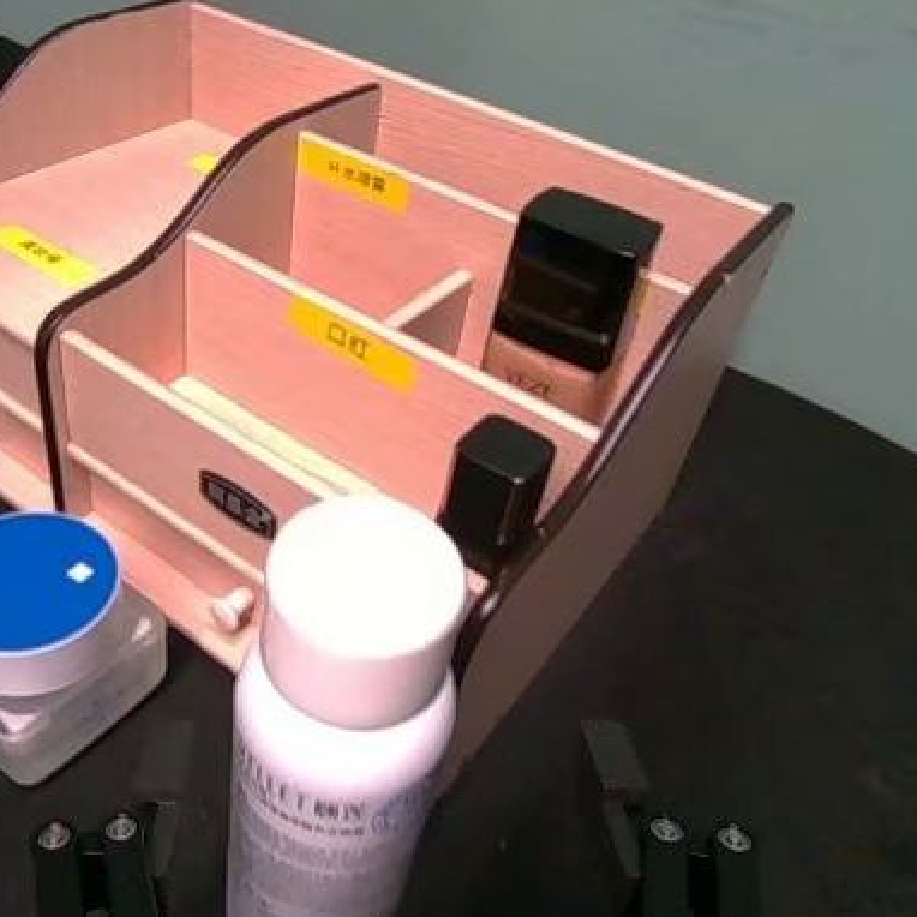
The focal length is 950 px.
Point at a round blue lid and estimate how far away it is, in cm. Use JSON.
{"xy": [25, 582], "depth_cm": 26.6}
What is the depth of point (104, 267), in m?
0.34
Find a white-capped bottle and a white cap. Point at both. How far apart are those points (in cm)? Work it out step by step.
White-capped bottle: at (344, 685), depth ≈ 15.8 cm
White cap: at (366, 577), depth ≈ 16.2 cm
Offset in the image plane ≈ 1.8 cm
Depth offset = 16.2 − 15.8 = 0.4 cm
Distance = √(offset in the image plane² + depth offset²) = √(1.8² + 0.4²) = 1.8 cm
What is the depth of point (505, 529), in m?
0.23
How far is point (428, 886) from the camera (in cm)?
26.7
